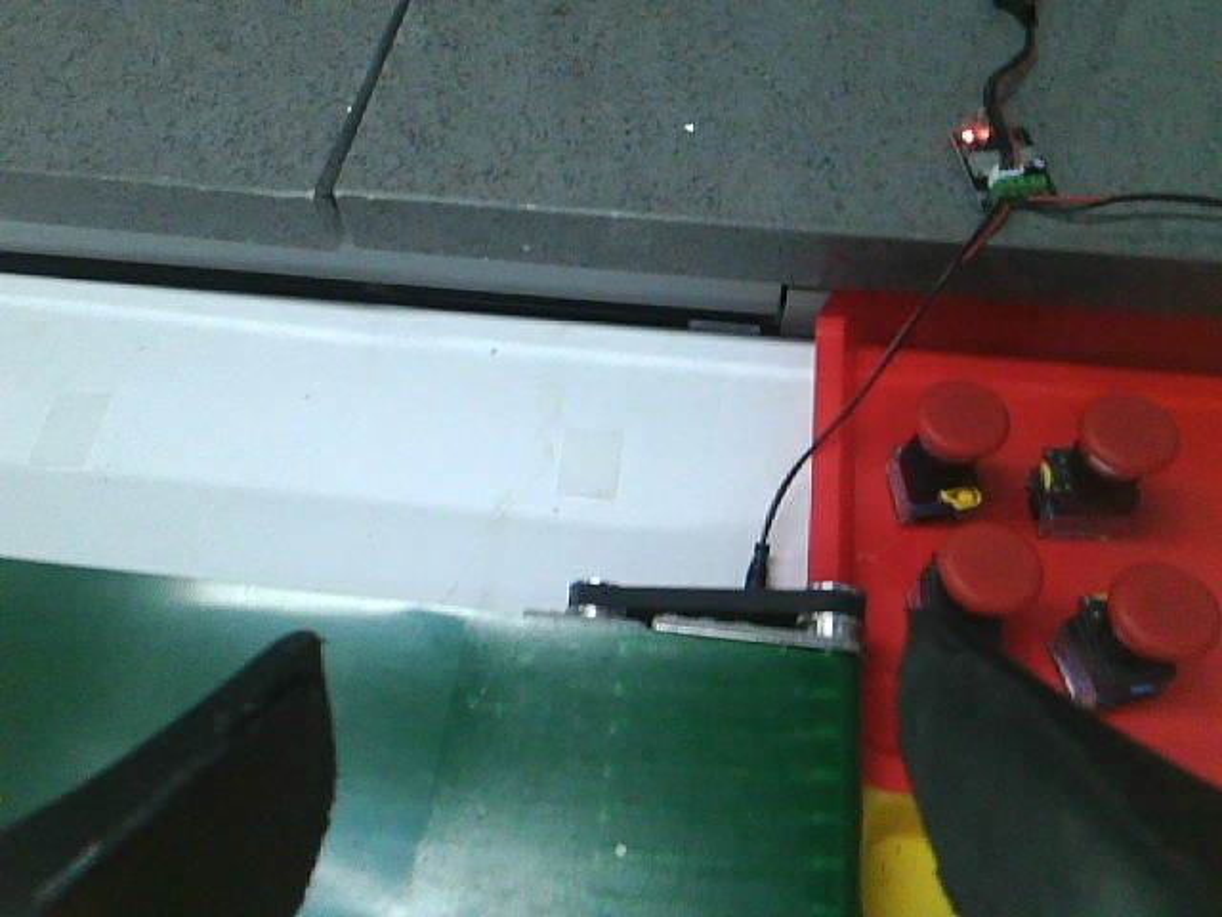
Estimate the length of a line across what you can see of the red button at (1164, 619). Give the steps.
True span ≈ 3.5 cm
Opposite edges: (1164, 564), (1164, 660)
Span in pixels = 660 - 564 = 96 px
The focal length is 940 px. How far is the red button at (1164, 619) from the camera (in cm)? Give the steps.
Depth = focal length · true span / span in pixels = 940 · 3.5 / 96 = 34.3 cm
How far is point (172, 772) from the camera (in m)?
0.082
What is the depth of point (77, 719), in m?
0.349
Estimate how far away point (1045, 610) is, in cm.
41.7
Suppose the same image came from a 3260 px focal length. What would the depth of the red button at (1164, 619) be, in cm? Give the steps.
Depth = focal length · true span / span in pixels = 3260 · 3.5 / 96 = 118.9 cm
